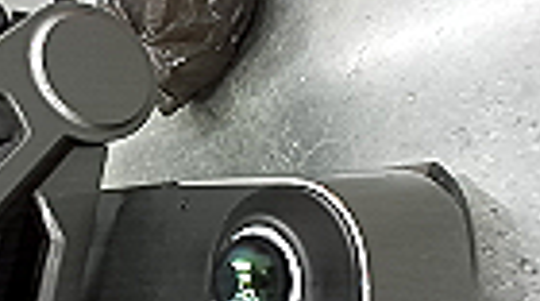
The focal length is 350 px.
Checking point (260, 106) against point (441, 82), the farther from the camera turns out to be point (260, 106).
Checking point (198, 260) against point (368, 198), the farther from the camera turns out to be point (198, 260).
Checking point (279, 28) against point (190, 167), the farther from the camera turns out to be point (190, 167).
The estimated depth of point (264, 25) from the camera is 60 centimeters.
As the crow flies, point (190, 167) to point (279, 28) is 30 centimeters.
